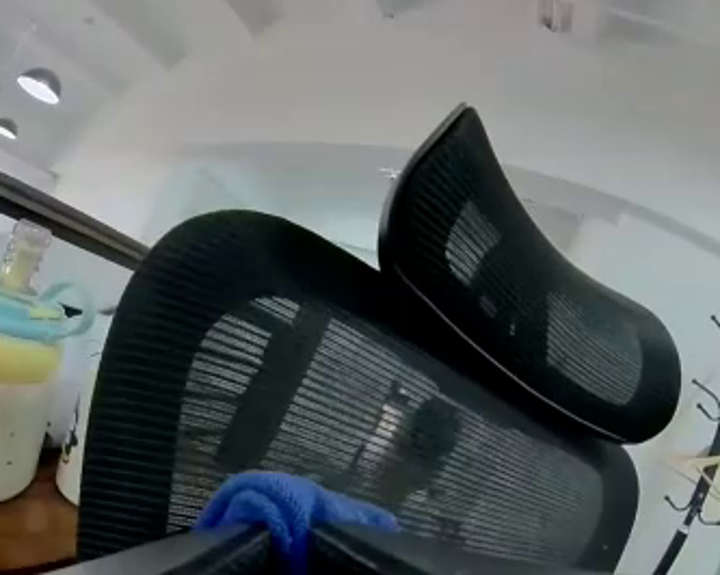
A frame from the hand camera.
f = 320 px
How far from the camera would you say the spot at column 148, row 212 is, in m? 2.938
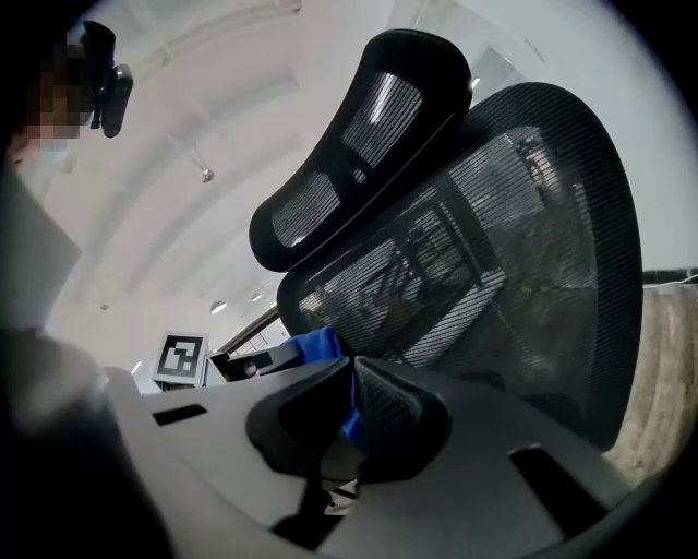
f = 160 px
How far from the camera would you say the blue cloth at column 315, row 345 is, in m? 0.227
